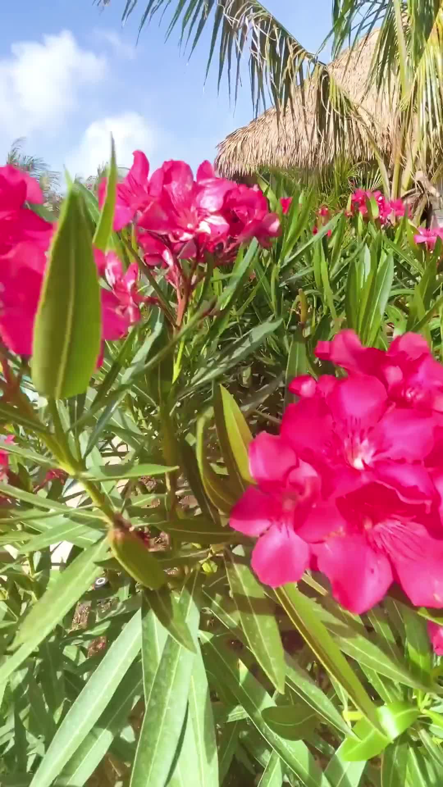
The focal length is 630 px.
Taking its longest dimension, the pink flower seen at (277, 509) measures about 5.1 centimetres.
The true width of the flower petal seen at (355, 572) is 2.0 centimetres.
The z-distance from the camera to the pink flower seen at (277, 509) is 22.3 centimetres.
The distance from the flower petal seen at (355, 572) to the pink flower seen at (277, 509) is 3.4 centimetres.
